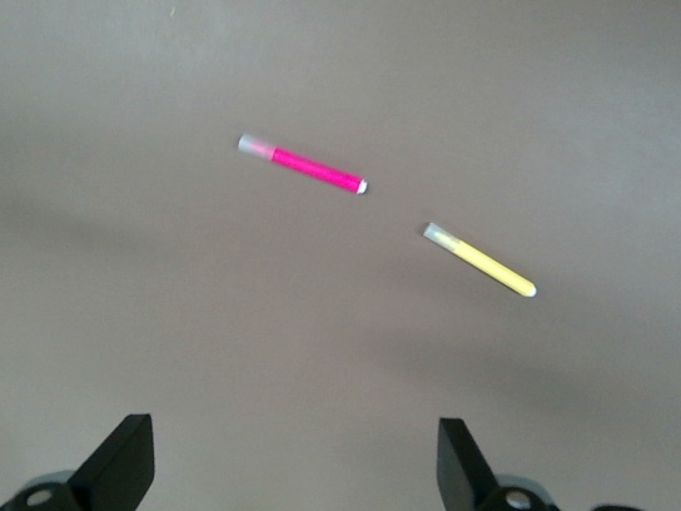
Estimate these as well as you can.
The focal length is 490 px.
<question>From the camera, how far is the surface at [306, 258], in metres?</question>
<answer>Depth: 0.511 metres.</answer>
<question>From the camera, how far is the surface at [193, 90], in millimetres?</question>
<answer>About 473 millimetres.</answer>
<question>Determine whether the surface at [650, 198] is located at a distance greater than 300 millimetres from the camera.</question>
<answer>Yes</answer>
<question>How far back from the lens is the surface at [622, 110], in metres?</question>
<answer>About 0.465 metres from the camera.</answer>
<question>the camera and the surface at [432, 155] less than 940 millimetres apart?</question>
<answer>Yes</answer>
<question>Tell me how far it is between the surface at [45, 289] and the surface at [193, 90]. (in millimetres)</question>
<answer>About 278 millimetres apart.</answer>
